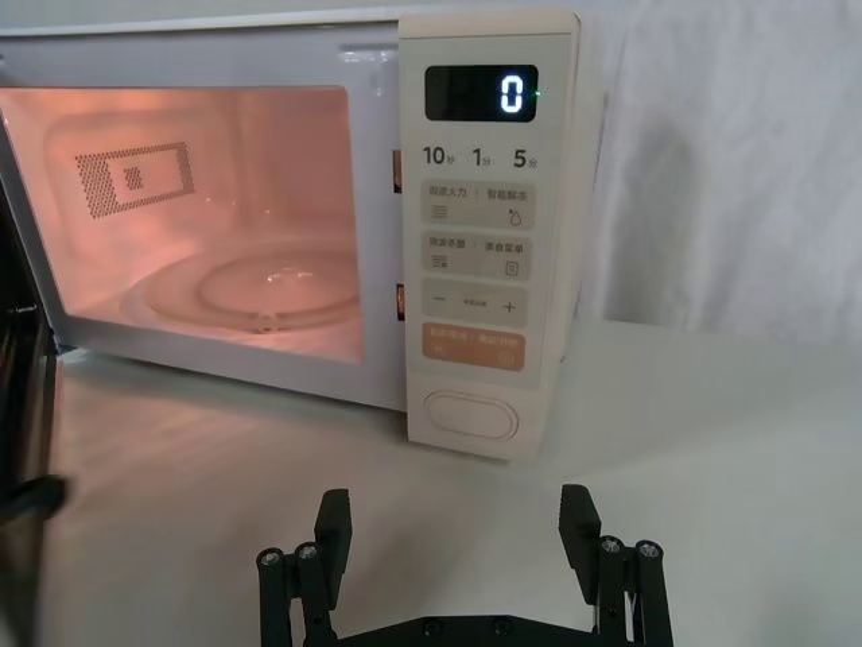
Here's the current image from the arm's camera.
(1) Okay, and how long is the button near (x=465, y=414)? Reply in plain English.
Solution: The real-world length of the button near (x=465, y=414) comes to approximately 0.056 meters.
